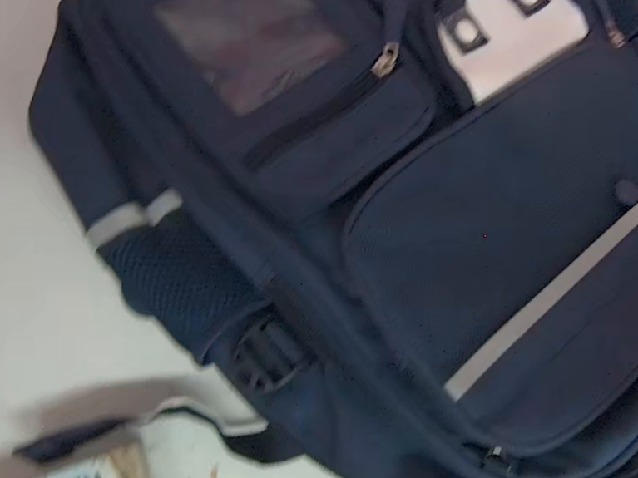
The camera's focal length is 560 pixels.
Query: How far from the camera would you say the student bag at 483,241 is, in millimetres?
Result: 285 mm.
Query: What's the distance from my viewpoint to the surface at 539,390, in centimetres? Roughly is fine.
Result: 26 cm.
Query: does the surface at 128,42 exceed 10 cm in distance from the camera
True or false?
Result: True.
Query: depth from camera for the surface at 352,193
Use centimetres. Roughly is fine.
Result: 30 cm.
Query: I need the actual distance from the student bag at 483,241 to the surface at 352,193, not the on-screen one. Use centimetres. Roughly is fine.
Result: 7 cm.
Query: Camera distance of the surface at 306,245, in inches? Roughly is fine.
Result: 12 in.
